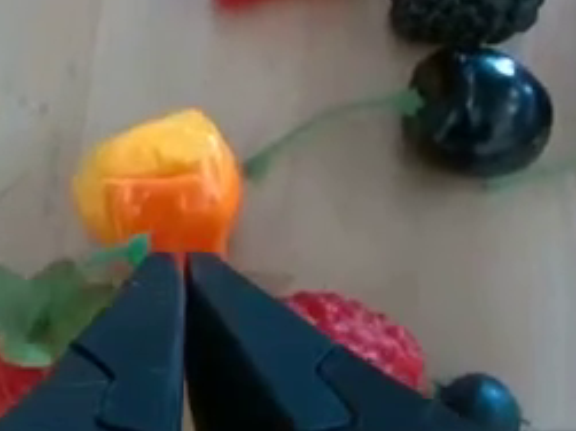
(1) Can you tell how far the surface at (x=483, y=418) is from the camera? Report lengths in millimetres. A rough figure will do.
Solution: The camera is 131 millimetres from the surface at (x=483, y=418).
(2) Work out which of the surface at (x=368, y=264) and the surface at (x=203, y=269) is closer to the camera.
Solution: The closer one is the surface at (x=203, y=269).
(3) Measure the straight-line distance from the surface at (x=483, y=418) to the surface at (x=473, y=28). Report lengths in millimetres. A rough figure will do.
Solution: Roughly 69 millimetres in a straight line.
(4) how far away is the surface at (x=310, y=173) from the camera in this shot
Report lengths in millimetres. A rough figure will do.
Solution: The camera is 149 millimetres from the surface at (x=310, y=173).
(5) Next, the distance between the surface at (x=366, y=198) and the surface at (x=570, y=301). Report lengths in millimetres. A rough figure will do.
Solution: approx 40 millimetres
